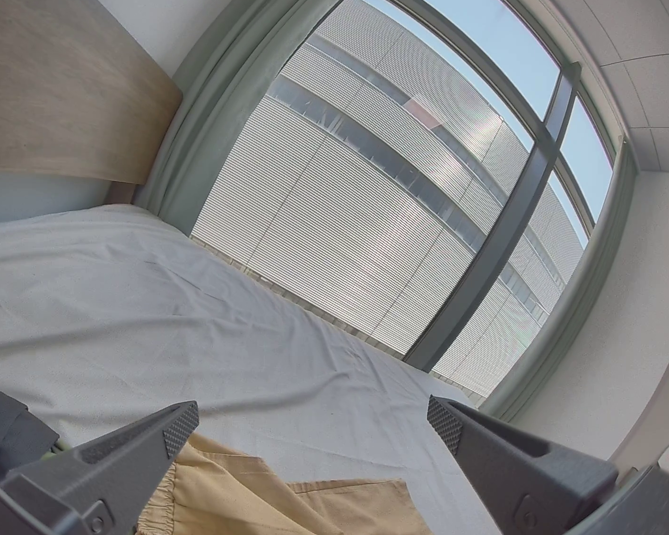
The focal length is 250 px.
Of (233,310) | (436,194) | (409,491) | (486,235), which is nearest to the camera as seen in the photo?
(409,491)

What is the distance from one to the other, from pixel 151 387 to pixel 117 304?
0.599 feet

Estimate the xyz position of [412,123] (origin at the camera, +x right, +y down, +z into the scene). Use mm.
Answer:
(392, -703, 1090)

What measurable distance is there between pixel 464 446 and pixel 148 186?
109.0cm

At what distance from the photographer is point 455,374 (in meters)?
1.365

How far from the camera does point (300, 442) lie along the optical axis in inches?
13.38

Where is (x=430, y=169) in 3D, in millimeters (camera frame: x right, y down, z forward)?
(484, -490, 1162)

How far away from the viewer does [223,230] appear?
990mm

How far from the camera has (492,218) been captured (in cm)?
132.1

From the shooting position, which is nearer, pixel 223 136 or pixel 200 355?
pixel 200 355

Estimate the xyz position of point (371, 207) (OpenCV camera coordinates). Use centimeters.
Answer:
(17.3, -28.1, 113.0)

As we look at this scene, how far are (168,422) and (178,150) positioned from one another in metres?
0.987

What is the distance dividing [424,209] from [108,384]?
1309 mm

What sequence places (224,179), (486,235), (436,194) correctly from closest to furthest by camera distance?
(224,179) < (436,194) < (486,235)

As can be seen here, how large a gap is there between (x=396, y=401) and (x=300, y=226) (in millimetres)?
787

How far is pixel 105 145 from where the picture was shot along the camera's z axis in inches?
18.63

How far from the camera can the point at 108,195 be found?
2.083 ft

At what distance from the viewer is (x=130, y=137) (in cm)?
56.3

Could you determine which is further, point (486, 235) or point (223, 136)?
point (486, 235)

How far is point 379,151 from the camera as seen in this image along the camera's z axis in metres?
1.084

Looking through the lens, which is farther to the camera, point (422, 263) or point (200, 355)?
point (422, 263)

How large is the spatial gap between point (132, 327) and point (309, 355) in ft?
1.480

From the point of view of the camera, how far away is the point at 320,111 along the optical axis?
987 mm
